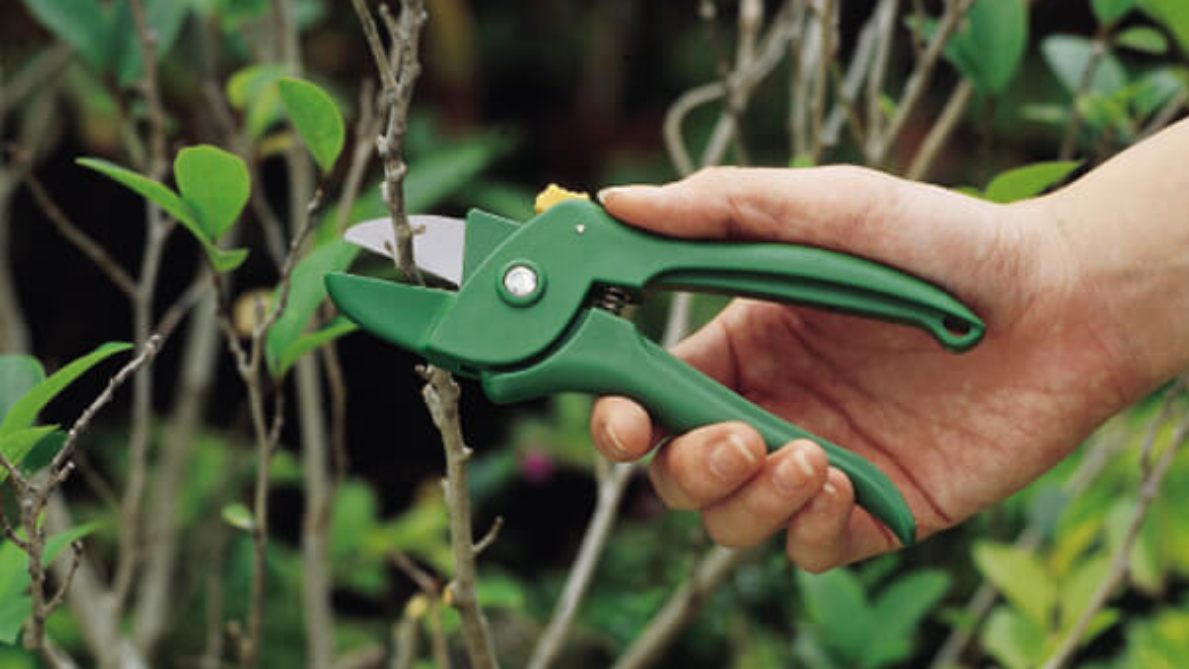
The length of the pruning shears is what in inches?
About 7.3 in
